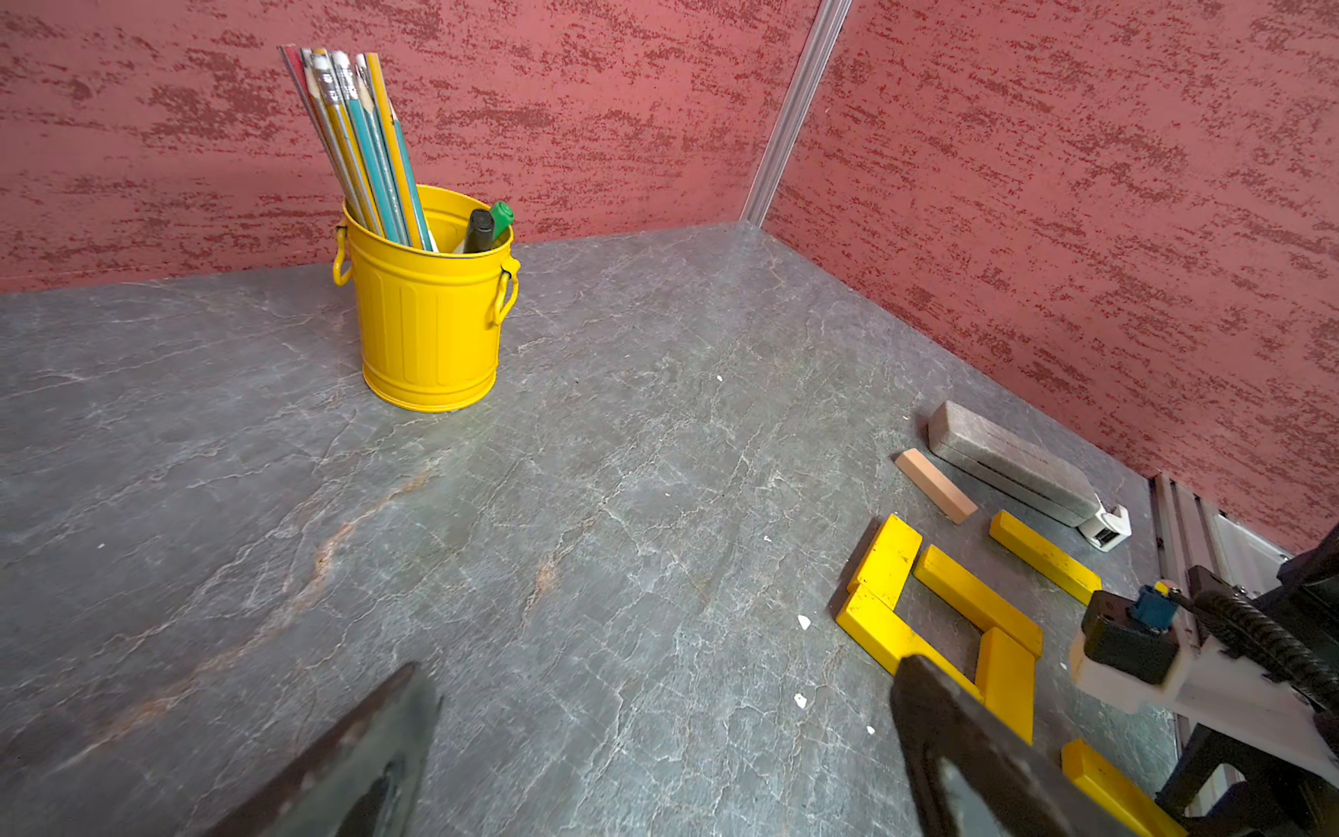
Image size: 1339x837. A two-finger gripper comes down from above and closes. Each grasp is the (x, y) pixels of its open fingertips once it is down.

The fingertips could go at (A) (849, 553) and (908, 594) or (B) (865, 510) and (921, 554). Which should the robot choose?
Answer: A

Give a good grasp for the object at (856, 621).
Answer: [[846, 553], [909, 602]]

